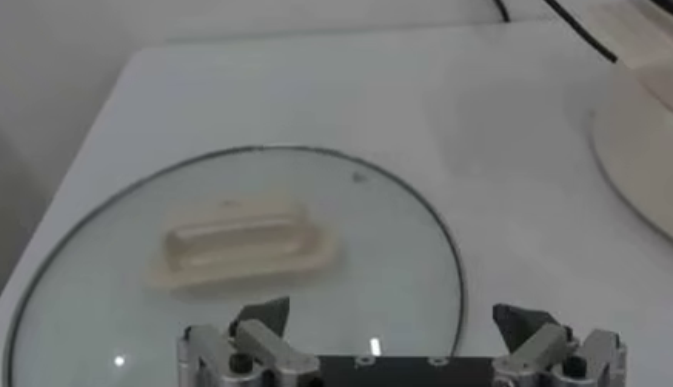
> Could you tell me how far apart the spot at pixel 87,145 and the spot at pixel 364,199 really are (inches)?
11 in
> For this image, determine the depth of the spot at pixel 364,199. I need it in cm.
39 cm
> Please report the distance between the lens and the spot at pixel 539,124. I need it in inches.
18 in
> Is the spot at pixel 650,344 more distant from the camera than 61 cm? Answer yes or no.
No
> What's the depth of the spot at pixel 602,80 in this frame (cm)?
51 cm
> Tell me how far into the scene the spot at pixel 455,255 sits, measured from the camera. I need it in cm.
34 cm
